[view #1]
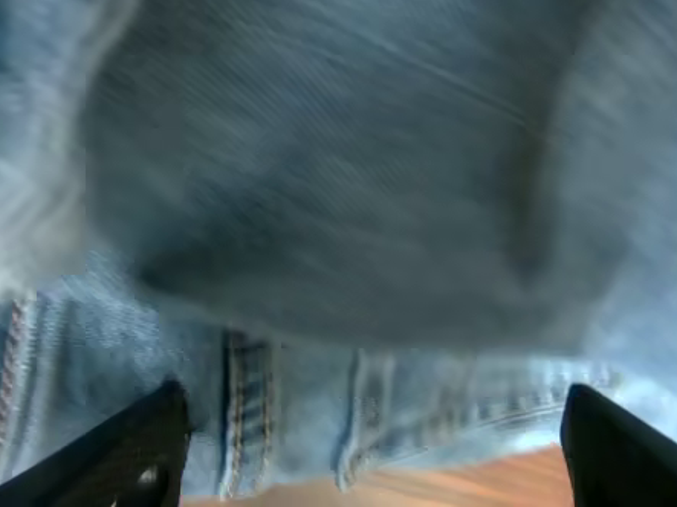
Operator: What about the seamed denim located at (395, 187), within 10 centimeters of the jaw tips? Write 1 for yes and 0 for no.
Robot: 1
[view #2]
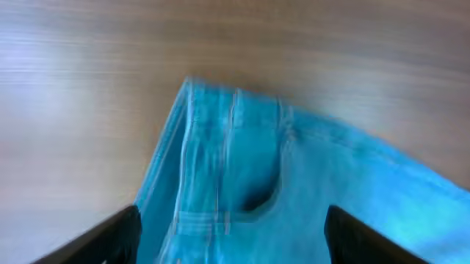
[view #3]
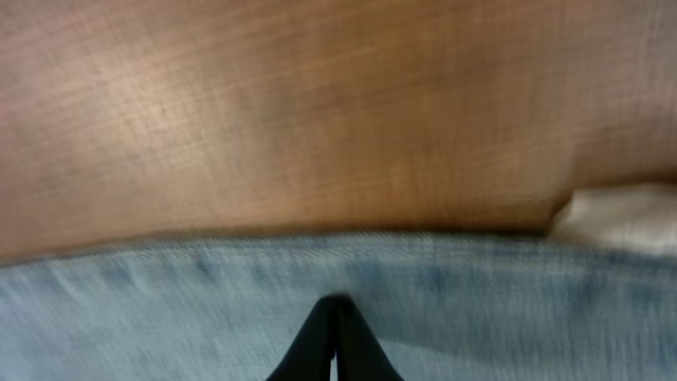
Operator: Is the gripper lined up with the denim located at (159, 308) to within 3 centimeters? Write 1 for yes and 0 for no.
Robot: 0
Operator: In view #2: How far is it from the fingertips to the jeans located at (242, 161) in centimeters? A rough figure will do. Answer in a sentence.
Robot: That's about 13 centimeters.
